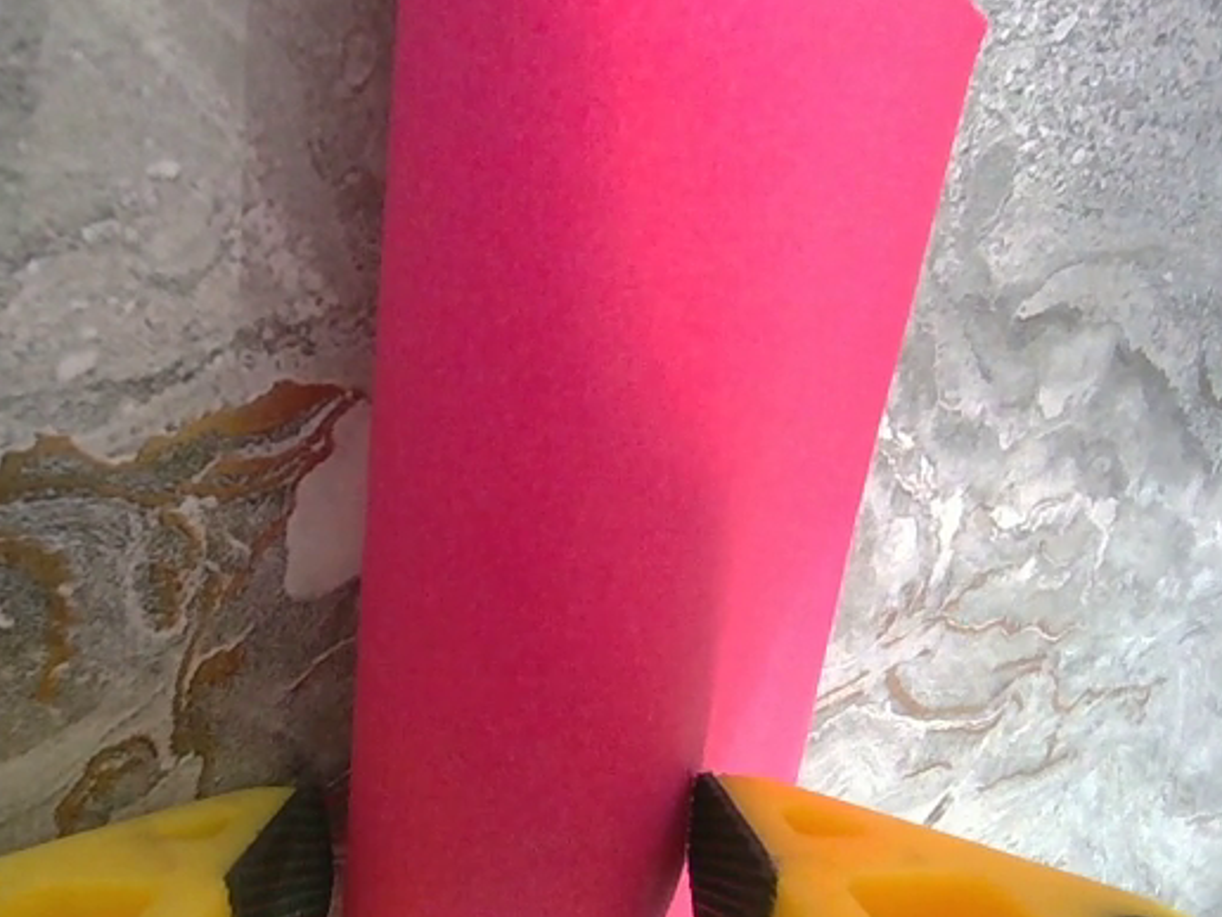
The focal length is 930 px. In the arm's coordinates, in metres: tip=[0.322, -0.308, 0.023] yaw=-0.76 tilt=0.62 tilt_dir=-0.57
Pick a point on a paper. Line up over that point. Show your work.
Paper: at (642, 380)
Where the gripper would land: (500, 825)
Error right in the image ~ 0.008 m
Error up in the image ~ 0.046 m
Image right, in the arm's axes = (cos(yaw), sin(yaw)) = (cos(-0.76), sin(-0.76)) = (0.725, -0.689)
Image up, in the arm's axes = (-sin(yaw), cos(yaw)) = (0.689, 0.725)
Move = error right * image right + error up * image up = 0.008 * (0.725, -0.689) + 0.046 * (0.689, 0.725) = (0.037, 0.028) m
Goal = tip + move = (0.322, -0.308) + (0.037, 0.028) = (0.359, -0.280) m
Distance to move = sqrt(0.037**2 + 0.028**2) = 0.046 m
Lined up to begin with (within 0.02 m)? 0.046 >= 0.02, so no
